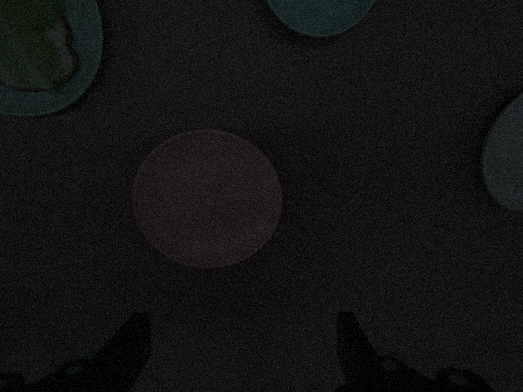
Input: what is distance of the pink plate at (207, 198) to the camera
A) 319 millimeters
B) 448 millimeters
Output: B
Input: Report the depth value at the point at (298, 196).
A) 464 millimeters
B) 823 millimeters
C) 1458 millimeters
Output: A
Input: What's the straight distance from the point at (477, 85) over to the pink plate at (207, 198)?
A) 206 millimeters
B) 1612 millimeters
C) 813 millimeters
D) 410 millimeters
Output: D
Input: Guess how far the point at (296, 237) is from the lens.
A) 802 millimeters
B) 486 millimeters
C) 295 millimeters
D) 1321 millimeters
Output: B
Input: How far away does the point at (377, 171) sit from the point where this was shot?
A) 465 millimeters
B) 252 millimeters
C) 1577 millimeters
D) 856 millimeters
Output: A
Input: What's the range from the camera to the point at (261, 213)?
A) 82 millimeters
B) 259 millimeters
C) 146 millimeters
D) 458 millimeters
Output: D
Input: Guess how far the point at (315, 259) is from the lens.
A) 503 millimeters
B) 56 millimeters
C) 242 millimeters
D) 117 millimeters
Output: A
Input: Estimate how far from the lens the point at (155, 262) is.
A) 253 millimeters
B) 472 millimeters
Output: B
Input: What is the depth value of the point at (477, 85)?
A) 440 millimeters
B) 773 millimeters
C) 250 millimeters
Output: A
